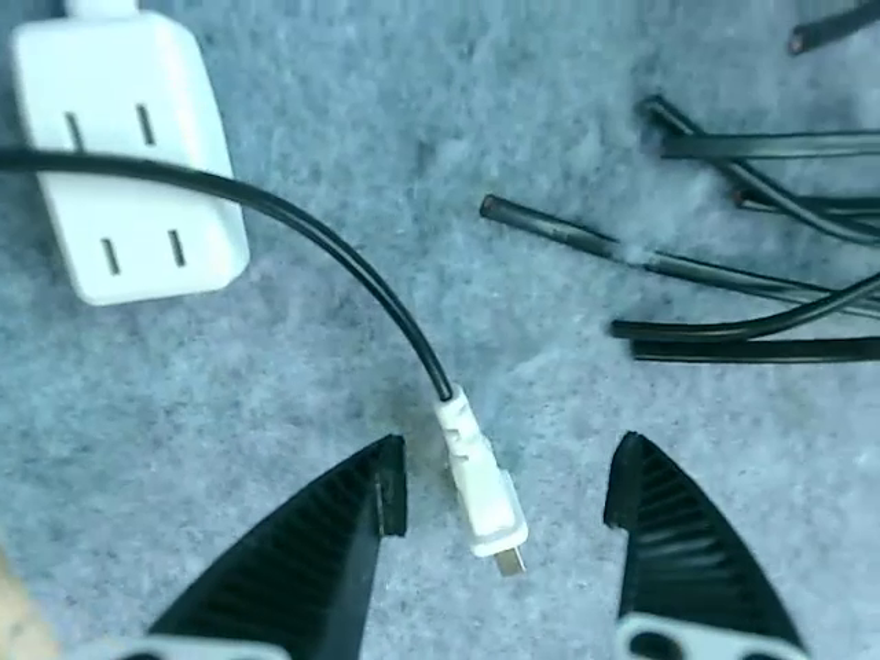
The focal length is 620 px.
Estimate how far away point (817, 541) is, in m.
0.207
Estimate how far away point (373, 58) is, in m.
0.123
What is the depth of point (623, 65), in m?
0.133
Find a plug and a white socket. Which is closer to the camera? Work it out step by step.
Plug: pixel (477, 492), depth ≈ 14.1 cm
White socket: pixel (131, 147), depth ≈ 10.9 cm
Depths: 10.9 < 14.1
Closer to the camera: white socket
